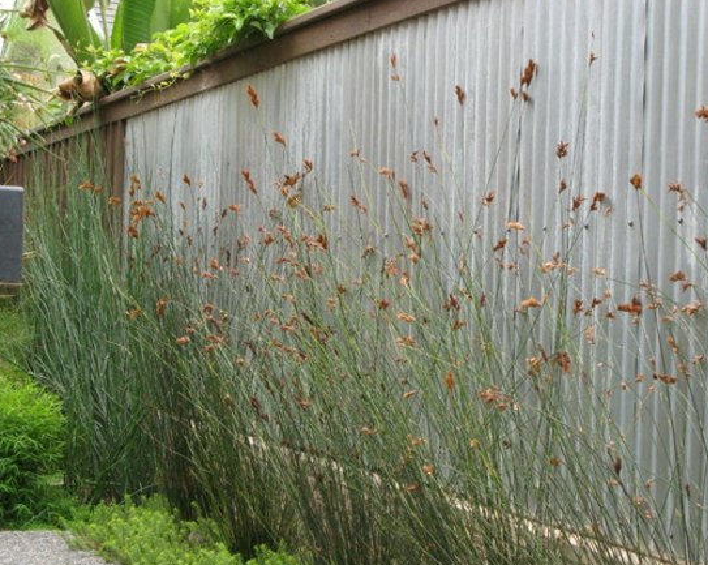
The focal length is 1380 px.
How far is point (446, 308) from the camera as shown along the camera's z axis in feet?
10.3

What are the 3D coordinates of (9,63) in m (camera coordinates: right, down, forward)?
(-1.75, -1.11, 7.03)

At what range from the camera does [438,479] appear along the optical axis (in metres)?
3.23

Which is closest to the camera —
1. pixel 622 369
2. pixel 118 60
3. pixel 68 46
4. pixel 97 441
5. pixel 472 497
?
pixel 472 497

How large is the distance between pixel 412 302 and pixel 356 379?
27 cm

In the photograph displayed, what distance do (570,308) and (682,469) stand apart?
2.26ft

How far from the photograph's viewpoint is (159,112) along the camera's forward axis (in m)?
7.55

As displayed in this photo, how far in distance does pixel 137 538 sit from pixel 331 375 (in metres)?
1.47

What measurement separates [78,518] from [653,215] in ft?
9.18

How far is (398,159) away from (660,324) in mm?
1661

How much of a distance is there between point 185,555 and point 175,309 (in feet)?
3.21

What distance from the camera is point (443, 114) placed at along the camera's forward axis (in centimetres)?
465

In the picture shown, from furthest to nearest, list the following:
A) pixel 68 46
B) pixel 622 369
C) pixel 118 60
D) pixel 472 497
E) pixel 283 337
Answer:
pixel 68 46
pixel 118 60
pixel 283 337
pixel 622 369
pixel 472 497

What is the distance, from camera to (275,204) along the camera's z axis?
220 inches

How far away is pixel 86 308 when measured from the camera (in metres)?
5.88

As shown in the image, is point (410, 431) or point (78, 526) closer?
point (410, 431)

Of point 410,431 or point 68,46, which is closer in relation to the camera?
point 410,431

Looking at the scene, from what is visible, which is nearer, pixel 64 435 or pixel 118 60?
pixel 64 435

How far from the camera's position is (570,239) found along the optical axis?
3861 millimetres

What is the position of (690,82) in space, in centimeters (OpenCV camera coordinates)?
(84, -50, 346)

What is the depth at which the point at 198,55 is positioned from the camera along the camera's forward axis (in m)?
6.77

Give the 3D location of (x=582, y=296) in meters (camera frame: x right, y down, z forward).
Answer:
(0.62, 0.04, 3.78)

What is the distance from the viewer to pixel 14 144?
7151 millimetres
